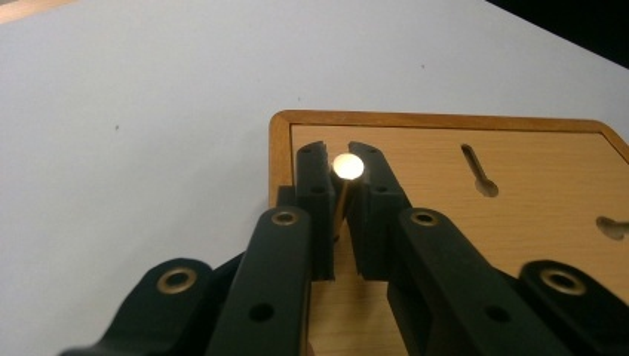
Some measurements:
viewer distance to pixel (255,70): 22.9 cm
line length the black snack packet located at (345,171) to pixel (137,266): Black snack packet not found
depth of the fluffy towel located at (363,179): Not in frame
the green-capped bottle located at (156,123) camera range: No green-capped bottle in view
